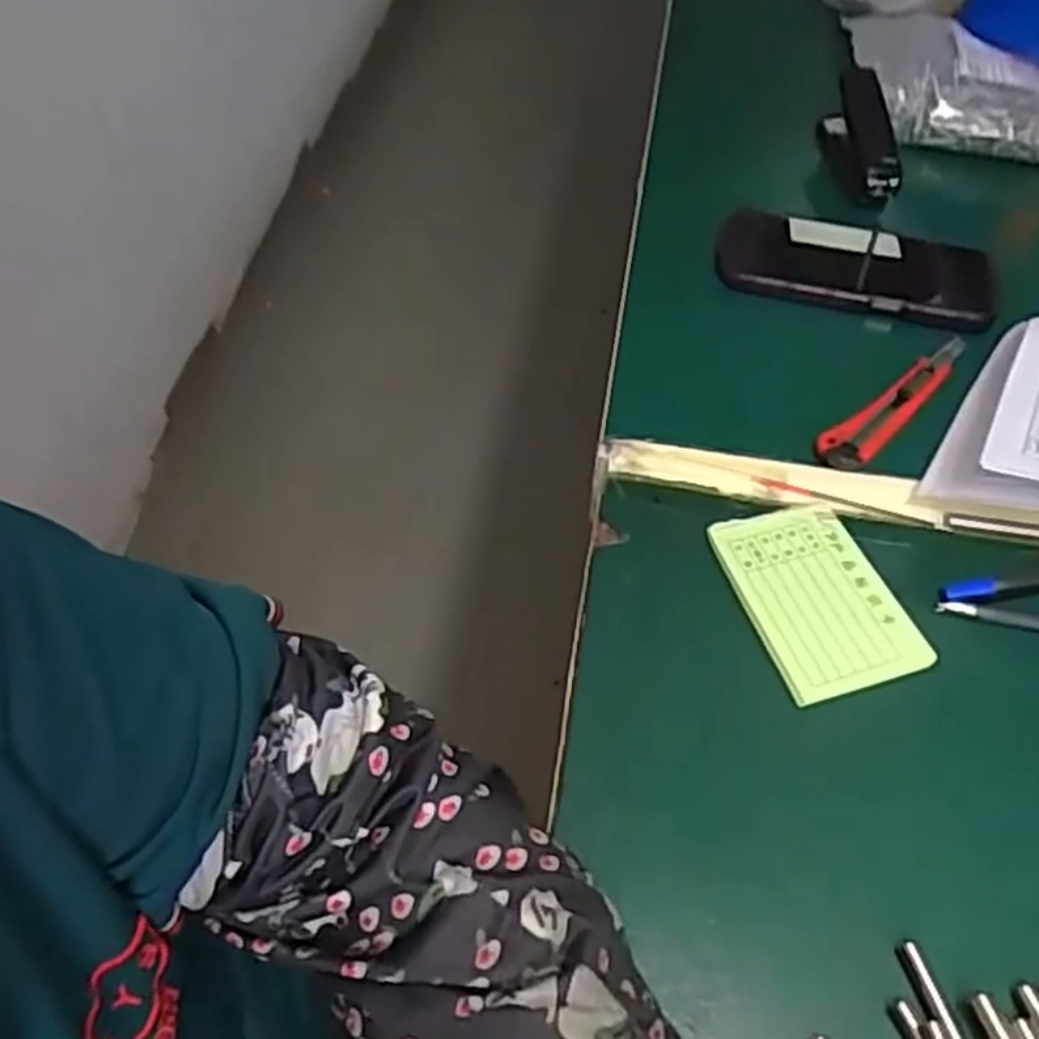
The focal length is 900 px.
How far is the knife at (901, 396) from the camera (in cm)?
49.3
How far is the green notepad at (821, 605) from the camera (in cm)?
41.6
